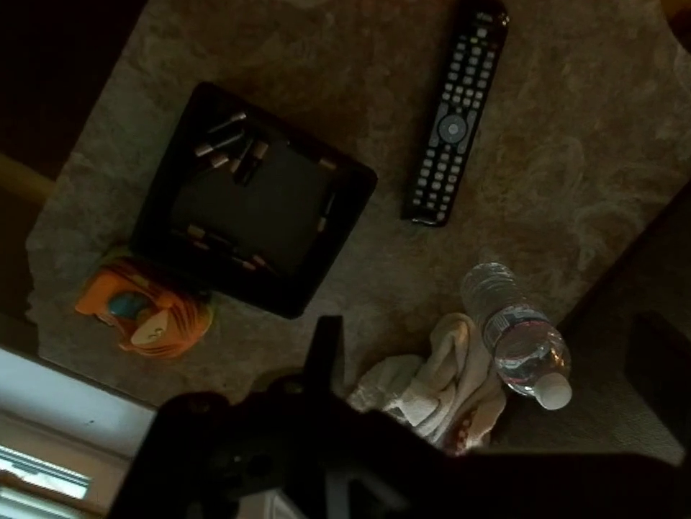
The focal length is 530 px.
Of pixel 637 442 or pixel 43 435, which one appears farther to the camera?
pixel 43 435

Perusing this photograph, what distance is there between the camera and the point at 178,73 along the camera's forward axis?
0.479 m

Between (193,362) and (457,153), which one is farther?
(193,362)

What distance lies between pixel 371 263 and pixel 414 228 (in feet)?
0.192

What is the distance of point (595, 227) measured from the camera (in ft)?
1.832

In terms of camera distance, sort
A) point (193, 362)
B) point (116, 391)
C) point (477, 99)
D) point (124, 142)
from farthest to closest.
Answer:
point (116, 391), point (193, 362), point (124, 142), point (477, 99)

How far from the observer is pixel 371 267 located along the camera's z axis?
0.563 m

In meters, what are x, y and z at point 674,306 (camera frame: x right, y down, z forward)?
(0.324, 0.047, 0.497)

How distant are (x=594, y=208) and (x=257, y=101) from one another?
0.363 m

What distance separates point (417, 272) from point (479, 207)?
0.314 ft

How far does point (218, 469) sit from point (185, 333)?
44.6 centimetres

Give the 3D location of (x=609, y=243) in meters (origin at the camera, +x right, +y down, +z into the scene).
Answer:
(0.294, -0.018, 0.567)

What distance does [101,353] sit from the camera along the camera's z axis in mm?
591

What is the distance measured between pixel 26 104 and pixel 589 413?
3.467ft

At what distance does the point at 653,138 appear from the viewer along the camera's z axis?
0.521 m

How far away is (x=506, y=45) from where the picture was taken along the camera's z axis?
0.480m

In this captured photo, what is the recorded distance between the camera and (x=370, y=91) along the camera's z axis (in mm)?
491

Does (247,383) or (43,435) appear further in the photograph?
(43,435)

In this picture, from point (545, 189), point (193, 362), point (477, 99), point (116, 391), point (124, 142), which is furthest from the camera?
point (116, 391)

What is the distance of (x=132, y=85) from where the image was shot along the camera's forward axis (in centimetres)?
48.2

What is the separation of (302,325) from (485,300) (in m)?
0.204

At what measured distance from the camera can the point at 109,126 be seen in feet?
1.624

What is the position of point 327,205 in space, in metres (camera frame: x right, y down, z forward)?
(-0.017, -0.053, 0.517)
